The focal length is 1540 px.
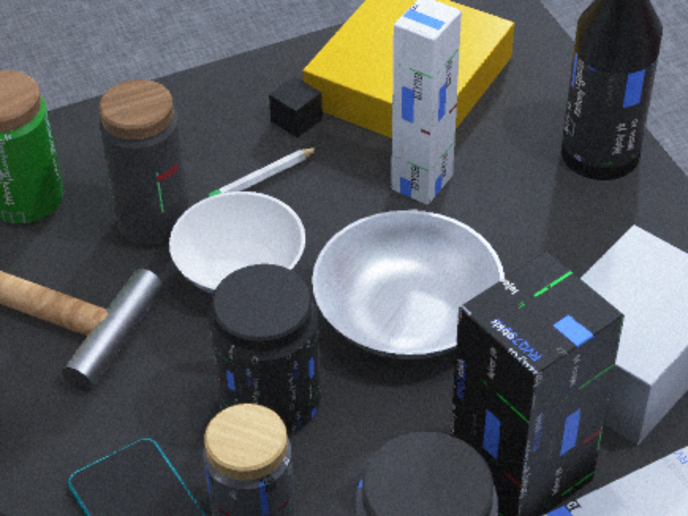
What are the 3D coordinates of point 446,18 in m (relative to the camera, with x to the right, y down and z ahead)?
(0.079, -0.183, 1.187)

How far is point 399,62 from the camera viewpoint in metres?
1.208

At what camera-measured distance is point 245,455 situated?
101.9 cm

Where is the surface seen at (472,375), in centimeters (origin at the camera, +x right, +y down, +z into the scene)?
(8.4, 7.8, 101.6)

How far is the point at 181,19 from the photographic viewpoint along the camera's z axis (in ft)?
8.873

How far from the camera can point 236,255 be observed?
1.262m

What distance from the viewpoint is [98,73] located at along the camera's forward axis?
261.2cm

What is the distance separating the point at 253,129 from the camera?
137.0 centimetres

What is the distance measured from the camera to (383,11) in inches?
55.54

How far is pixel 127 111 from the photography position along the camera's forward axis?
3.891 ft
